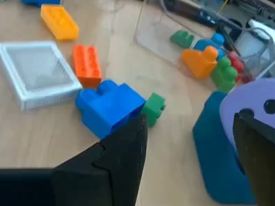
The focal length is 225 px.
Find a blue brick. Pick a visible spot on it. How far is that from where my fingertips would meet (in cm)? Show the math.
Where the fingertips would meet: pixel (190, 121), depth ≈ 10.9 cm
Blue brick: pixel (110, 107), depth ≈ 24.9 cm
Ahead = object depth − fingertip depth = 24.9 − 10.9 = 14.0 cm
Right of the fingertips ≈ -7.5 cm
Down from the fingertips ≈ 0.8 cm
Total distance = √(ahead² + right² + down²) = √(14.0² + (-7.5)² + 0.8²) = 15.9 cm
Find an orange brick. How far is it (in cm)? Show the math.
Pixel: (87, 65)
Edge pixels: (73, 69), (99, 64)
Apparent span = √((99 − 73)² + (69 − 64)²) = 26 px
Real span ≈ 3.4 cm
Depth = focal length × real span / apparent span = 225 × 3.4 / 26 = 29.4 cm
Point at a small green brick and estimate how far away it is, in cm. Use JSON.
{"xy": [154, 104], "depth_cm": 28.3}
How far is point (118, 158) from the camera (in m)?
0.064
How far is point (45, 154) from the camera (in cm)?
21.3
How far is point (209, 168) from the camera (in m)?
0.254
